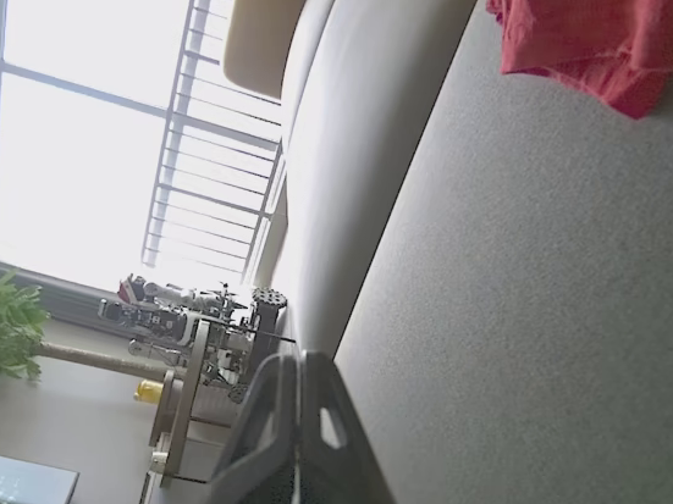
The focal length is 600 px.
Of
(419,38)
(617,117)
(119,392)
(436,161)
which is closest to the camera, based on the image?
(617,117)

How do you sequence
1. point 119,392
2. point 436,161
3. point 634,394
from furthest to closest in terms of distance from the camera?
point 119,392
point 436,161
point 634,394

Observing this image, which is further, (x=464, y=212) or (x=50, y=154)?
(x=50, y=154)

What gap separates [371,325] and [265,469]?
37.9 centimetres

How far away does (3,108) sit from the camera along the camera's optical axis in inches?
156.05

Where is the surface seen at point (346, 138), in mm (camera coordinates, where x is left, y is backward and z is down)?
(-13, -878, -160)

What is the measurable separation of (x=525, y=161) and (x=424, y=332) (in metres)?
0.11

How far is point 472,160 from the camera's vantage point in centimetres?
34.4

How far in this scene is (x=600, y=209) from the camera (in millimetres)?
228

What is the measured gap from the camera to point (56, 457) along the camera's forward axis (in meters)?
3.30

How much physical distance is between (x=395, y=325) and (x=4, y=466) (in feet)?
11.02

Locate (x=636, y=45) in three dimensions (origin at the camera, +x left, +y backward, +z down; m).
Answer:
(-0.083, -0.176, -0.057)

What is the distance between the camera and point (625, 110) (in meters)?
0.22

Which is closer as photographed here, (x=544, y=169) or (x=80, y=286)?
(x=544, y=169)

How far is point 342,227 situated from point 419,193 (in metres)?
0.35

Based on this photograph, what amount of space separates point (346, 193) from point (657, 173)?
59.6 cm

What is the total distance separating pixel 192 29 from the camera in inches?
154.11

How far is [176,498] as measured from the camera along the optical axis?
289.8cm

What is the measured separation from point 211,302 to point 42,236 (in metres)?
1.78

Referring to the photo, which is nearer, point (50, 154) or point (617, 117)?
point (617, 117)

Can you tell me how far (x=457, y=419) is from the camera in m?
0.28

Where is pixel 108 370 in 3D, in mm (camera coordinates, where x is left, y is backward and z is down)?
(1551, -4029, 811)

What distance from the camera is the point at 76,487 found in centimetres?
316.2
